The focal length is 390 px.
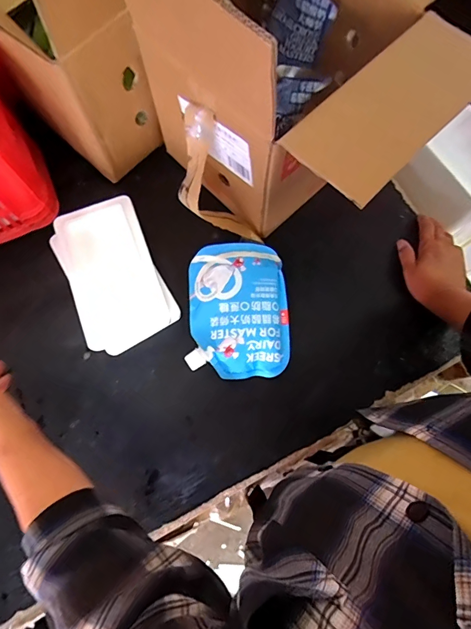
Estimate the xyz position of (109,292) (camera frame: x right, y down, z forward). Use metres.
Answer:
(-0.187, -0.033, 0.573)

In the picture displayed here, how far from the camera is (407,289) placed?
601mm

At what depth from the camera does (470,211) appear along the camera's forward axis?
72.2cm

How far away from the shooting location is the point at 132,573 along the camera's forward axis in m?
0.32

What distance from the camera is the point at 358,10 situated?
1.685 feet

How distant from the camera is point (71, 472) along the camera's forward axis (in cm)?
40.2

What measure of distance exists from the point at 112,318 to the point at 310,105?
489 mm

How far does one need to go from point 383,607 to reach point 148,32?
0.54 m

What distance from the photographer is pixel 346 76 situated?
619 millimetres

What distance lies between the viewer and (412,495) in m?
0.23

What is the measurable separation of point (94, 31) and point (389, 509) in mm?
549

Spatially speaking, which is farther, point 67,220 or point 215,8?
point 67,220

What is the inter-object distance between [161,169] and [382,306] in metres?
0.48

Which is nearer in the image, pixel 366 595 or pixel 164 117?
pixel 366 595

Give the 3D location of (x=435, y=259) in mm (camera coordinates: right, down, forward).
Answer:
(296, -82, 573)

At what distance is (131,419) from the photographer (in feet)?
1.85

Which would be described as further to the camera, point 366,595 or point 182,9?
point 182,9

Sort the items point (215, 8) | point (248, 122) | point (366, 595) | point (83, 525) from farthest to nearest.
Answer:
point (248, 122) > point (83, 525) > point (215, 8) > point (366, 595)

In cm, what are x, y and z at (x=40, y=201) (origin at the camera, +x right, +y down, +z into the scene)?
(-29.9, -17.4, 59.2)

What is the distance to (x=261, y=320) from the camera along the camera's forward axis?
56.5 cm

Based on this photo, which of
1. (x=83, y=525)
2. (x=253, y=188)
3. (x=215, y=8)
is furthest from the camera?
(x=253, y=188)

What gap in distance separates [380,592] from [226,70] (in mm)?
419

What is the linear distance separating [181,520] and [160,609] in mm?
252
